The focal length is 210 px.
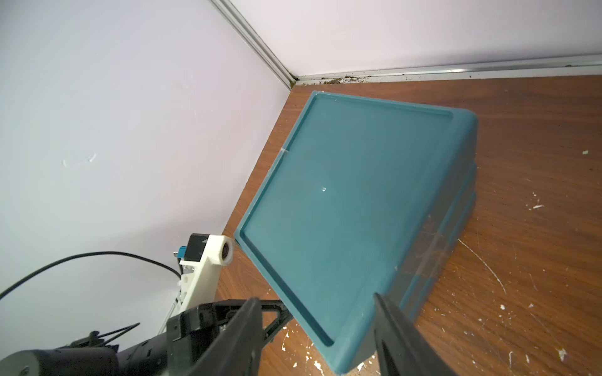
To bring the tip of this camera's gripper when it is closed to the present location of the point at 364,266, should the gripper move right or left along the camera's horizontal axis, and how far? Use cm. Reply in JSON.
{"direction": "right", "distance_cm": 4.1}

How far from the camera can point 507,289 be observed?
0.886ft

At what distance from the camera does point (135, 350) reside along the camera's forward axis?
0.215 meters

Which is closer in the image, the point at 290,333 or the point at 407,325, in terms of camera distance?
the point at 407,325

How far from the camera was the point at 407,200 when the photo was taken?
163 mm

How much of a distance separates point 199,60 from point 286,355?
698 mm

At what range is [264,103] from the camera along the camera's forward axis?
73.4 cm

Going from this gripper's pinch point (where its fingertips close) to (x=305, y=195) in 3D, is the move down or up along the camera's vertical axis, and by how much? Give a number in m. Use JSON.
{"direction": "up", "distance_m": 0.044}

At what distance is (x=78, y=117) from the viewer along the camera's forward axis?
1.478 feet

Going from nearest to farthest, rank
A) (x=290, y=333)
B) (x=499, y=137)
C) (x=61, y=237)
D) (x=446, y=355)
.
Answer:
1. (x=446, y=355)
2. (x=499, y=137)
3. (x=290, y=333)
4. (x=61, y=237)

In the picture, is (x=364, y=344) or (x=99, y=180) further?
(x=99, y=180)

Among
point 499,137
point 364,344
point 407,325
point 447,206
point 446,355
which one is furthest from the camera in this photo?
point 499,137

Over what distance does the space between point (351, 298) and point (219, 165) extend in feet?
2.040

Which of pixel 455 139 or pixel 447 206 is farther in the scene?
pixel 447 206

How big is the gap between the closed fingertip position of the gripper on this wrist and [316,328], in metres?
0.094

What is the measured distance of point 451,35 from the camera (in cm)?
35.5

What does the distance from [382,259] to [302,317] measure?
80mm

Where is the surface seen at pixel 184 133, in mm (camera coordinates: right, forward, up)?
(-345, 593, 144)

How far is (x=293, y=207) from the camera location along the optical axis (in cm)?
23.2

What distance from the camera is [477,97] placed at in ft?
1.256

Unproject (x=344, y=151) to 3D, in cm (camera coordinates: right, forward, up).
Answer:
(3.9, 21.7, 3.6)

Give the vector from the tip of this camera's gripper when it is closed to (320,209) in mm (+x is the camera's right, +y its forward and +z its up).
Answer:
(10, 115, 31)

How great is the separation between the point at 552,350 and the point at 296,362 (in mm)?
361

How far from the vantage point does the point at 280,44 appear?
0.604 m

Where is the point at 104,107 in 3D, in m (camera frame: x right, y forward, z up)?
(-0.457, 0.474, 0.172)

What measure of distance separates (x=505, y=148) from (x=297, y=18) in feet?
1.558

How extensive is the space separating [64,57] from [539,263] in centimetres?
85.6
